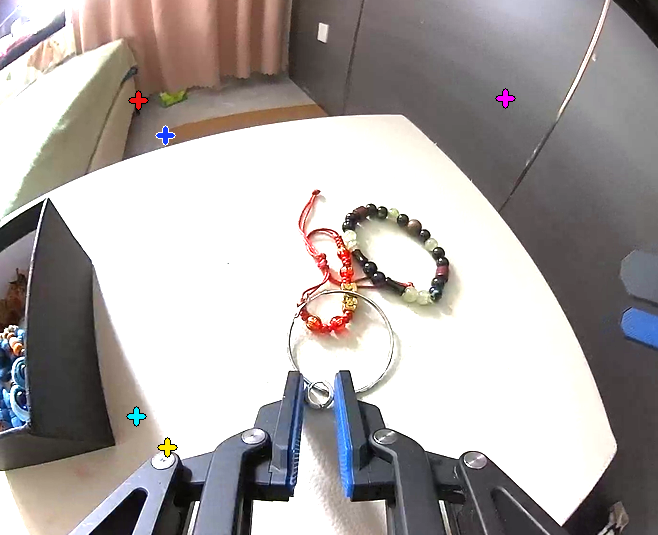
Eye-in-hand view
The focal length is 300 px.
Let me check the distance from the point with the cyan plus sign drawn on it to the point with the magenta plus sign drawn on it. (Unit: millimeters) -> 676 millimeters.
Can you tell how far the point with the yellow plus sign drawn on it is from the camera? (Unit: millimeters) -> 93 millimeters.
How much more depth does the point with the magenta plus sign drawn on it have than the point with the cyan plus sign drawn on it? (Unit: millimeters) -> 333 millimeters.
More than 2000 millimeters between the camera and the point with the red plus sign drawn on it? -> Nope.
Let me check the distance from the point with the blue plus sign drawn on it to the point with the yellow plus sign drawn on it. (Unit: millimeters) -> 1233 millimeters.
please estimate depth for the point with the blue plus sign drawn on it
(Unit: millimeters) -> 979 millimeters.
